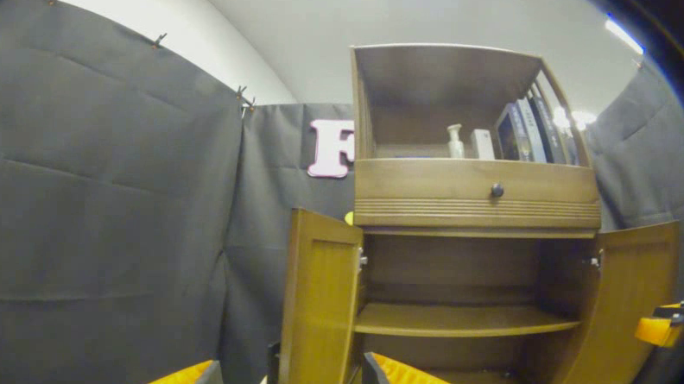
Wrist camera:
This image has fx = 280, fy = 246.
Input: Give me the range from the camera to the surface at (313, 368).
Output: 0.315 m
Input: Give me the range from the camera to the surface at (111, 167).
Output: 0.623 m
Input: Give me the range from the camera to the surface at (326, 160).
Output: 1.252 m
Input: Give me the range from the camera to the surface at (148, 342).
Output: 0.592 m
